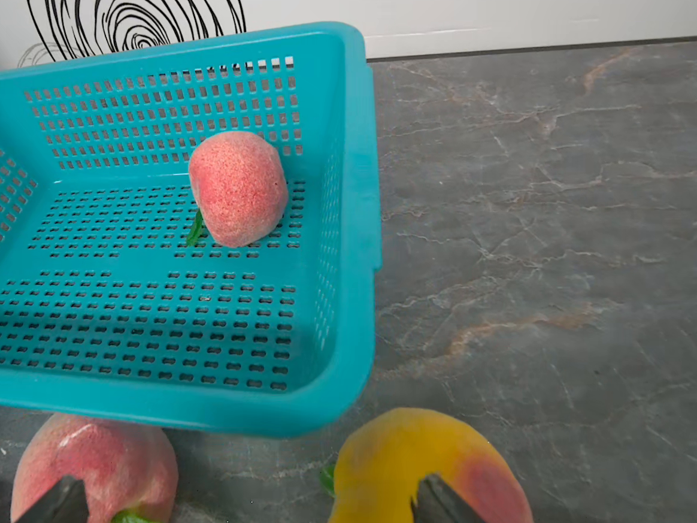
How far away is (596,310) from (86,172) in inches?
16.35

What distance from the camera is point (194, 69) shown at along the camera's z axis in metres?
0.291

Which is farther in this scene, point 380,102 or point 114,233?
point 380,102

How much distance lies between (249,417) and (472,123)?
31.8 cm

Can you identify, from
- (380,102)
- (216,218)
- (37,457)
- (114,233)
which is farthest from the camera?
(380,102)

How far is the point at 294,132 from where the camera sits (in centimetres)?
32.9

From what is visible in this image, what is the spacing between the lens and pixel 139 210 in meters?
0.328

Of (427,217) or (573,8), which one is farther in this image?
(573,8)

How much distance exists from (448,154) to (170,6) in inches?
14.87

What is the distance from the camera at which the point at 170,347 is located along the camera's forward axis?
10.31 inches

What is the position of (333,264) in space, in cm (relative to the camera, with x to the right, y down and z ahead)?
(-0.9, 0.1, 19.7)

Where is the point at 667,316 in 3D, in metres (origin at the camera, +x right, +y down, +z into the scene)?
(0.169, 0.026, 0.275)

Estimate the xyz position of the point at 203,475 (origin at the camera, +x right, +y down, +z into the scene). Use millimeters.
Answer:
(-82, 112, 223)

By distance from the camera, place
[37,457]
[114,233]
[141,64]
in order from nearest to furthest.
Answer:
1. [37,457]
2. [141,64]
3. [114,233]

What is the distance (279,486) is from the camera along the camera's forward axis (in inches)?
8.73

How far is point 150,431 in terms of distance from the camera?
0.624 ft

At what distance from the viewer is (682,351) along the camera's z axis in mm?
265

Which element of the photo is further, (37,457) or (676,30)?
(676,30)

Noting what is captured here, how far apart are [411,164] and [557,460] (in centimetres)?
20.8

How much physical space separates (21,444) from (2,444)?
0.014m

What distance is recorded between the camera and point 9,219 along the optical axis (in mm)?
305

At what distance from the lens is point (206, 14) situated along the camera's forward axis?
451mm

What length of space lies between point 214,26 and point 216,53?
225 mm
